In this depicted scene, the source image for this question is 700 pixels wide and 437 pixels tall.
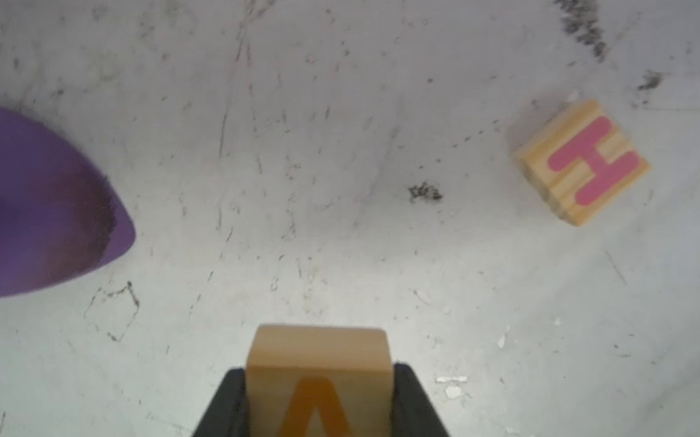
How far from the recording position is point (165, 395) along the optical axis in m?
0.180

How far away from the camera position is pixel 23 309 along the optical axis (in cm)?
17.7

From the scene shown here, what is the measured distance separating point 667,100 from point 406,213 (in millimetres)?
101

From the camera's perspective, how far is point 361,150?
16.2 centimetres

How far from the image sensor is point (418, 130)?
161 mm

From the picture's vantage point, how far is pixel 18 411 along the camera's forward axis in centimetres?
18.3

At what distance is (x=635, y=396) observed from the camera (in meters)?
0.172

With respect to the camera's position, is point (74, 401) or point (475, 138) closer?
point (475, 138)

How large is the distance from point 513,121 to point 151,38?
0.149 meters

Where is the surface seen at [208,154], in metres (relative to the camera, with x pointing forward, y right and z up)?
(0.165, -0.059, 0.025)

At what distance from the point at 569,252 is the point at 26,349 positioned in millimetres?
229

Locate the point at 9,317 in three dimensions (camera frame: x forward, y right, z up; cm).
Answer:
(17.8, -15.1, -4.0)

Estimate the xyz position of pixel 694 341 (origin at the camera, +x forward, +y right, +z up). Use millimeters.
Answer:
(168, 123, -40)

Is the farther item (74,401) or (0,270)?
(74,401)

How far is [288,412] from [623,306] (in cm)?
13.8

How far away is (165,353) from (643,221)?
19.2 cm

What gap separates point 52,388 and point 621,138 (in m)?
0.243

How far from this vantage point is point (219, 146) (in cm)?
16.4

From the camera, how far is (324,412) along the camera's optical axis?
8.9 centimetres

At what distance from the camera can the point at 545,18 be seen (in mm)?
153
